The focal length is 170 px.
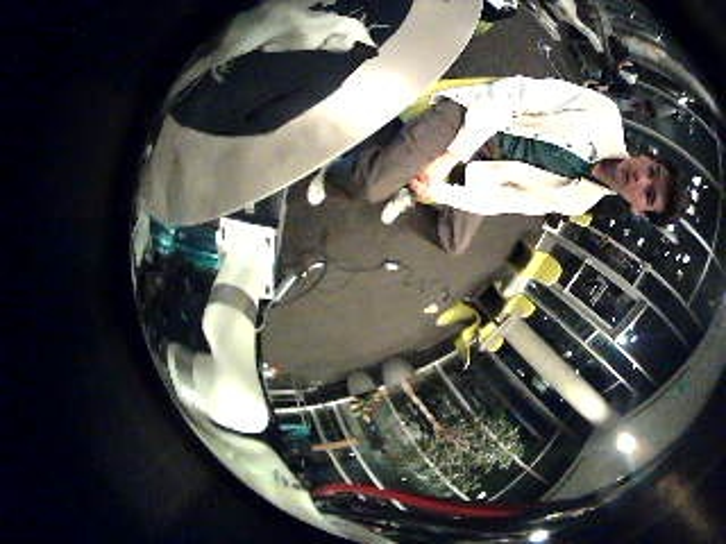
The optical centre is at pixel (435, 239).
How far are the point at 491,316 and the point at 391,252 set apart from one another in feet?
6.299

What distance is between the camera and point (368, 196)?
1.472 feet

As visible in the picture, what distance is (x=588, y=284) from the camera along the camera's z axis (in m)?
3.127

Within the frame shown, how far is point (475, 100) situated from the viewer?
416 mm

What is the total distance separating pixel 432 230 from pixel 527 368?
5.412 meters

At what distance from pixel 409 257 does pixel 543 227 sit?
2.768 meters

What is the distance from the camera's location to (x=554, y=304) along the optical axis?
357.9 centimetres

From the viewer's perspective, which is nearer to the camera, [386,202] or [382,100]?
[382,100]

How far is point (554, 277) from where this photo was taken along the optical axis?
7.503ft

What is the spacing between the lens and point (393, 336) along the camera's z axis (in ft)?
6.570

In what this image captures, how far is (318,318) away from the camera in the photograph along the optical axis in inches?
48.30

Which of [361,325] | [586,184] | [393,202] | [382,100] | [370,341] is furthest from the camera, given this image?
[370,341]

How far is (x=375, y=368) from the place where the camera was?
225.0cm

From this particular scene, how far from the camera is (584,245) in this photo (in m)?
3.486

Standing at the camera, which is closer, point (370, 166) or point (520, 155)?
point (370, 166)

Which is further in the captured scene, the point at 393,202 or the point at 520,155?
the point at 393,202

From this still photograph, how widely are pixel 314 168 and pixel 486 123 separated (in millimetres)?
467

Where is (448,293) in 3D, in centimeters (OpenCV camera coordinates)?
(15.8, 69.8, 214.9)

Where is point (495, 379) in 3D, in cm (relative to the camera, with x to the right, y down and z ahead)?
(151.9, 355.6, 340.1)

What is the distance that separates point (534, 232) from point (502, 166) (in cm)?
266.5

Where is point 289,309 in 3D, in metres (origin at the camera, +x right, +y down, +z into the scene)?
(-1.167, 0.555, 1.022)

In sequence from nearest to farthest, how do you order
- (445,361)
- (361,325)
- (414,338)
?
(361,325) → (414,338) → (445,361)

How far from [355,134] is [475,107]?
1.271 ft
